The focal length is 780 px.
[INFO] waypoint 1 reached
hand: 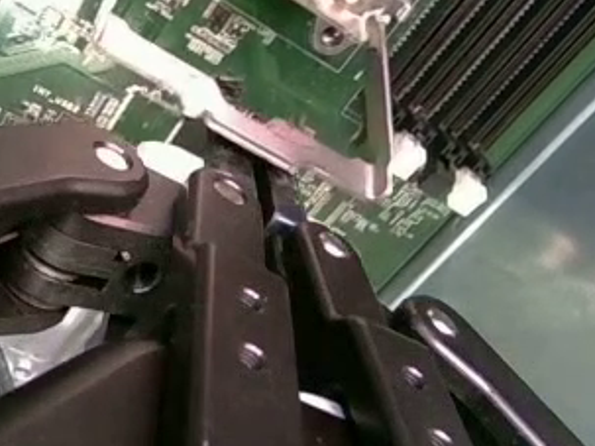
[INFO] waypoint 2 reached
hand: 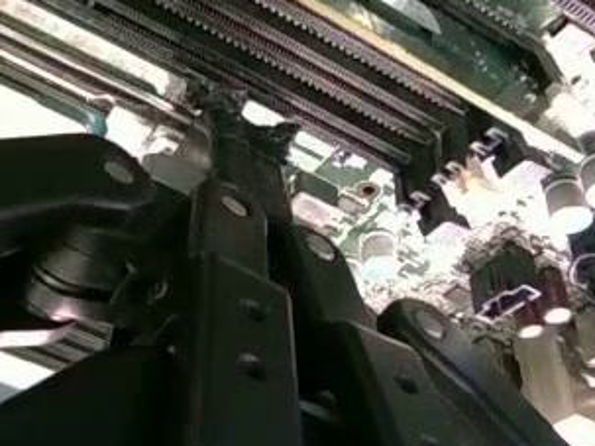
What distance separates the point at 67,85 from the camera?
5.8 in
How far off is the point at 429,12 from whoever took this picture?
5.0 in
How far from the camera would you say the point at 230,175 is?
5.2 in
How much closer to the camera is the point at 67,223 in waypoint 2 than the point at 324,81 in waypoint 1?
3.9 in
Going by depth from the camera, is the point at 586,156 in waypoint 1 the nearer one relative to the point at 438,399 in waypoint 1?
no
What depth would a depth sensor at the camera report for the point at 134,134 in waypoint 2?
6.1 in
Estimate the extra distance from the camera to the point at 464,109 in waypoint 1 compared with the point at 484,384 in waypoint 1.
3.6 in
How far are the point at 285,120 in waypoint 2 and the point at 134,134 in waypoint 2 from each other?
1.2 in
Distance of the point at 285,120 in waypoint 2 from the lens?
6.2 in
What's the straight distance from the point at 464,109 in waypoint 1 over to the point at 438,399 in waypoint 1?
4.8 in
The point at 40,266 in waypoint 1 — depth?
4.1 in
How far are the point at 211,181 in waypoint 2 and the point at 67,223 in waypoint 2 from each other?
1.1 in
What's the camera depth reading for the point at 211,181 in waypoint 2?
4.8 in
